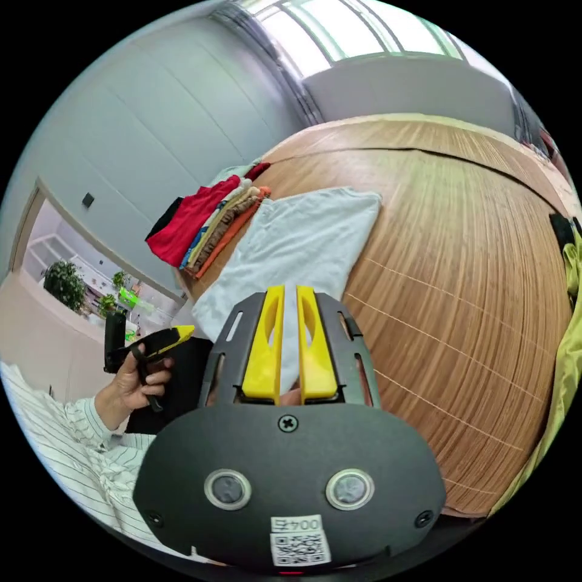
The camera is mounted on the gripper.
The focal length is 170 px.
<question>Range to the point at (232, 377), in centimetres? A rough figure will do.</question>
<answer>Approximately 6 cm.</answer>
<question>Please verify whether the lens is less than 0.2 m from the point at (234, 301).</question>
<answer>nope</answer>
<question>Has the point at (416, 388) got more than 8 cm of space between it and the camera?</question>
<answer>yep</answer>
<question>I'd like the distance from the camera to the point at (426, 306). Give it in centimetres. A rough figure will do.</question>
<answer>Roughly 17 cm from the viewpoint.</answer>
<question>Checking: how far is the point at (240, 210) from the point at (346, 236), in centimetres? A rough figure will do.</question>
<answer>It comes to 36 cm.</answer>
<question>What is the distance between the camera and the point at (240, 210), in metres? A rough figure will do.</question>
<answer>It's 0.48 m away.</answer>
